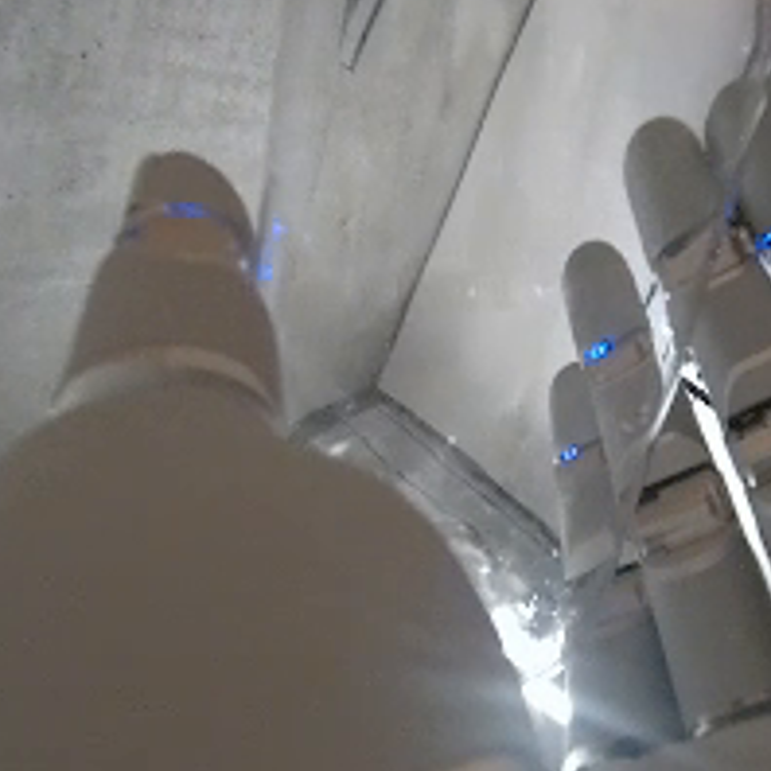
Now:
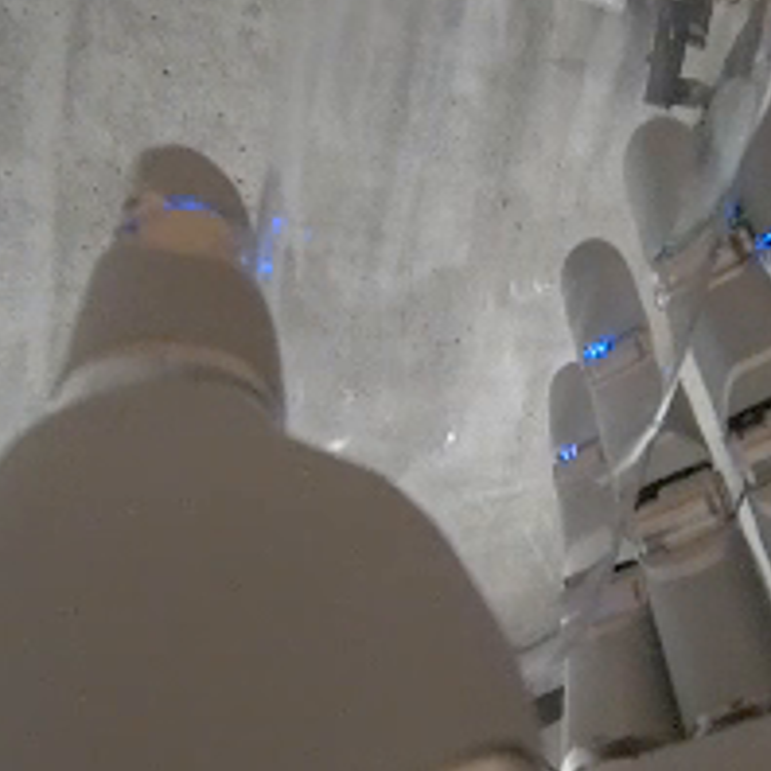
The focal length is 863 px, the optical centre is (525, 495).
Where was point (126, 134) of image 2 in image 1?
out of view
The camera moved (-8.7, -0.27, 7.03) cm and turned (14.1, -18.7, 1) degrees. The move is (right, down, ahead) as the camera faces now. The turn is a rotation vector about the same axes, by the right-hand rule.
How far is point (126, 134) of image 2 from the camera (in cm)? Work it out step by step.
Match in image 1: out of view, so can't triangulate
Depth ≈ 89.3 cm
